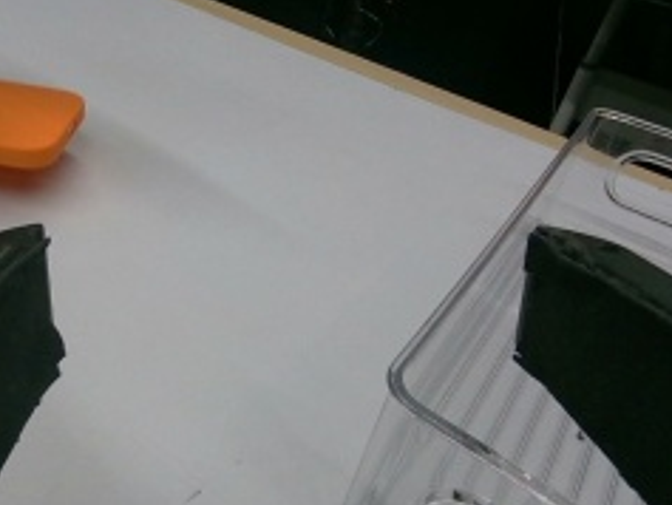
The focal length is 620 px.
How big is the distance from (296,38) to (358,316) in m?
0.444

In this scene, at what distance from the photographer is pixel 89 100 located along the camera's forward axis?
384mm

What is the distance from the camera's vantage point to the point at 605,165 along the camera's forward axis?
1.151 feet

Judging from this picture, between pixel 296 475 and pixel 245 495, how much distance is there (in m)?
0.019

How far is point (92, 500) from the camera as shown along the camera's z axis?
18.2 centimetres

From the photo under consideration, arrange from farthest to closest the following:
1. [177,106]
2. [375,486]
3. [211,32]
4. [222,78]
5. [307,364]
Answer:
[211,32] > [222,78] > [177,106] > [307,364] > [375,486]

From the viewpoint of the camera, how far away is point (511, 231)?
0.222 metres

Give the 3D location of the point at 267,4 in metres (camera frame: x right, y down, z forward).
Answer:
(-0.199, -0.726, 1.758)

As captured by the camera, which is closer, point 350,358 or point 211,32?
point 350,358

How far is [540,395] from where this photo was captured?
0.870ft

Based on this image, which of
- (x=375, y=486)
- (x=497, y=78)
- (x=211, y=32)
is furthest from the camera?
(x=497, y=78)

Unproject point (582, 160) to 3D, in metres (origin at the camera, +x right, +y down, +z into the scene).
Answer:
(0.130, -0.050, 0.353)

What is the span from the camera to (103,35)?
0.476 m

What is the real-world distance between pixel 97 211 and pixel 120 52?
218mm

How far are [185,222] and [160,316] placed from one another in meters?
0.069

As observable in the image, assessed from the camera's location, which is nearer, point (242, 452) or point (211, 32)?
point (242, 452)

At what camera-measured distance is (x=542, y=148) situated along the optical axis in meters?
0.473

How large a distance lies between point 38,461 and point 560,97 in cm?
180.6

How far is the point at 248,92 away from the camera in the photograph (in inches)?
17.68

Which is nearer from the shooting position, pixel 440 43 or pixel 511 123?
pixel 511 123

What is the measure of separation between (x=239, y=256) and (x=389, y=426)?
0.500 feet

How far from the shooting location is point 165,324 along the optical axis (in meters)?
0.246

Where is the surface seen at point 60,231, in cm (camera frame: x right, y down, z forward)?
(-13.0, -1.0, 27.5)
